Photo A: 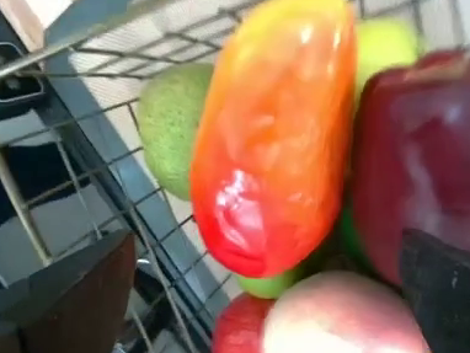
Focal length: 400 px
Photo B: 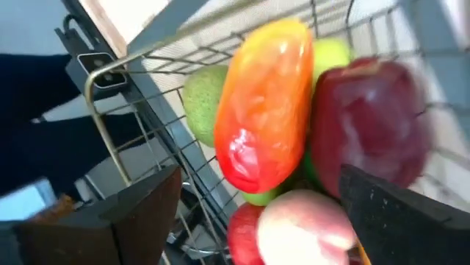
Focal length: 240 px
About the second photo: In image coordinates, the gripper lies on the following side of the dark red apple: left.
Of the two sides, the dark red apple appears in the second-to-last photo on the right.
